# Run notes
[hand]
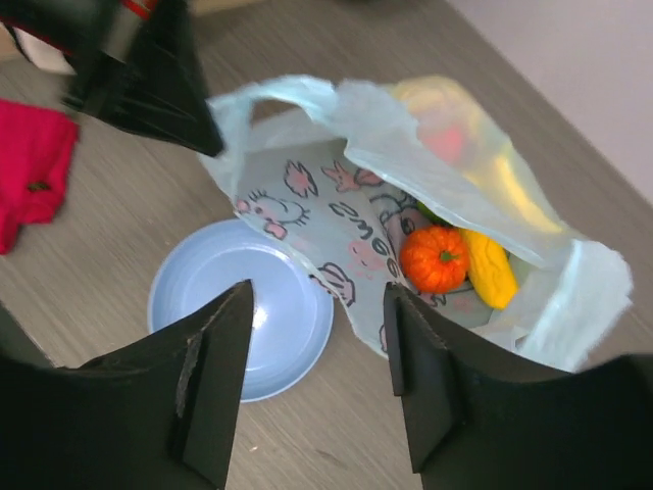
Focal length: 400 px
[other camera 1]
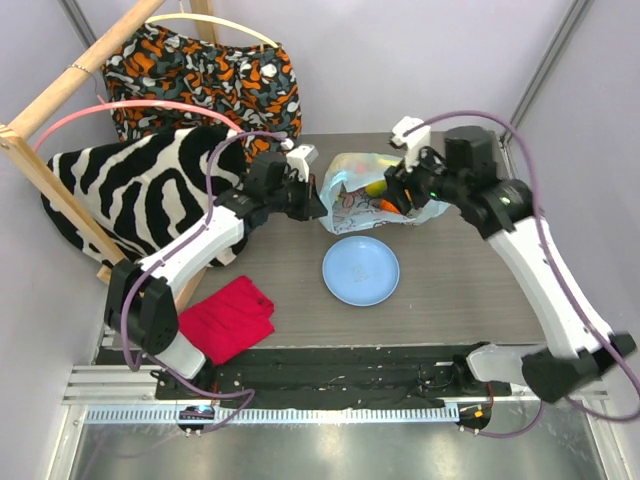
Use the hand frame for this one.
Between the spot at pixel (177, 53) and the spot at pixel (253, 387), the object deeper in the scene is the spot at pixel (253, 387).
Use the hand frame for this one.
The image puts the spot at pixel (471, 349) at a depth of 8.5 cm.
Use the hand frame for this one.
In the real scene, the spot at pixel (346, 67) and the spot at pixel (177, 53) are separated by 34.0 cm, point to point.
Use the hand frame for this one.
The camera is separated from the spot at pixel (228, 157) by 30.0 cm.
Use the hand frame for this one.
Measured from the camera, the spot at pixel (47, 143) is 44.9 cm away.
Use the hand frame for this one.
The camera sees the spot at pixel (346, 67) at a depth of 51.9 cm.
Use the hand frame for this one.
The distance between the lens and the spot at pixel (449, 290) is 46.6 cm.
